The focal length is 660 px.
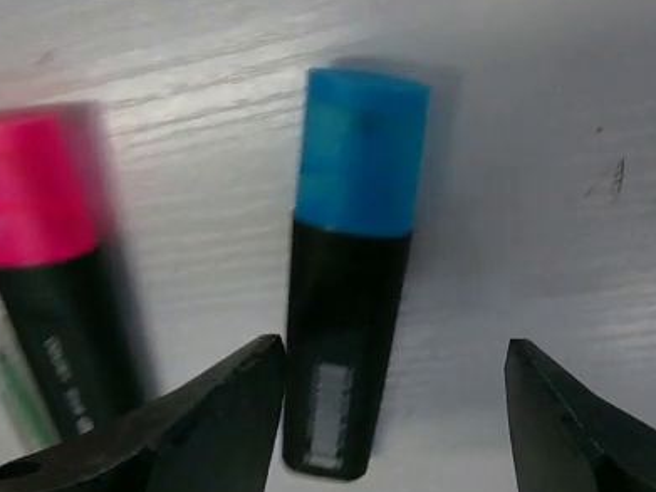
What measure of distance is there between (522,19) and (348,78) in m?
0.039

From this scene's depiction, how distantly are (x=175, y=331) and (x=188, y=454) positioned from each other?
9.0 centimetres

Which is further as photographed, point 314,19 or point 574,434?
point 314,19

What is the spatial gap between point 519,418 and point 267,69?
92 millimetres

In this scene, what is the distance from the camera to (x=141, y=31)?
6.04 inches

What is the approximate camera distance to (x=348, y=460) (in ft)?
0.558

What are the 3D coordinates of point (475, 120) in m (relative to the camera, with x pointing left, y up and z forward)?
(-0.033, 0.028, 0.145)

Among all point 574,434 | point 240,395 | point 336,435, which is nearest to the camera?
point 574,434

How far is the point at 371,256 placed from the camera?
0.473 ft

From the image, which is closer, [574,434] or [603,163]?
[574,434]

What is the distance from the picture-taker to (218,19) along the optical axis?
149 mm

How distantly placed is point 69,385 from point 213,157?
0.228ft

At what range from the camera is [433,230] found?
15.6cm

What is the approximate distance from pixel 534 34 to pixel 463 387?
0.291ft

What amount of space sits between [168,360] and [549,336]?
0.101 meters

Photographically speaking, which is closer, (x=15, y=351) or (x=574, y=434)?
(x=574, y=434)

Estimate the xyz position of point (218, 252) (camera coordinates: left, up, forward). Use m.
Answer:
(0.027, -0.002, 0.169)

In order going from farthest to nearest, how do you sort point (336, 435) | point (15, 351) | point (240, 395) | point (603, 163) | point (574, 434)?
point (15, 351)
point (336, 435)
point (603, 163)
point (240, 395)
point (574, 434)

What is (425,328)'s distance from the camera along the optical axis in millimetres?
165

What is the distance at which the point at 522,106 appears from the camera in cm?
14.2

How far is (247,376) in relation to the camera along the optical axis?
12.2 centimetres

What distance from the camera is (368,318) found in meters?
0.151

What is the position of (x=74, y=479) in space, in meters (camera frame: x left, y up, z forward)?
(0.027, -0.025, 0.073)
